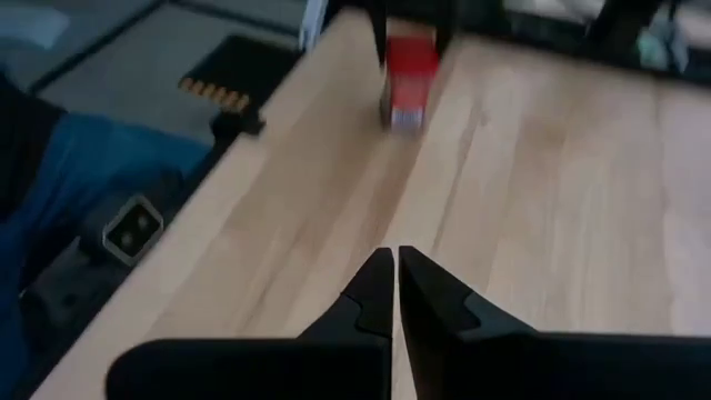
The held tin located at (410, 67) appears at a camera distance of 33 centimeters.
The estimated depth of the surface at (654, 118) from the camera is 41 centimeters.
The distance between the lens and the surface at (422, 80) is 33 centimeters.
Of the two, the surface at (689, 270) and the surface at (228, 42), the one nearest the camera is the surface at (689, 270).
Of the surface at (592, 167) and the surface at (650, 321), the one farther from the camera is the surface at (592, 167).
